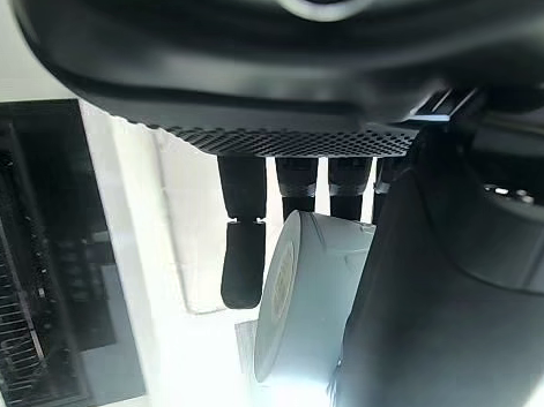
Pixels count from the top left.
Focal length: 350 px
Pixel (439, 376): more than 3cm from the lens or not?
Yes

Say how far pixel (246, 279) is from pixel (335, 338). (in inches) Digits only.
2.2

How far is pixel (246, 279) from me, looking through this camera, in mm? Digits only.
152

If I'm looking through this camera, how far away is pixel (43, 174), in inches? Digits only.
23.8

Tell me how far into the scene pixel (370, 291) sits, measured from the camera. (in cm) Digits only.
6.8

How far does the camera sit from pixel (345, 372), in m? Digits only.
0.076

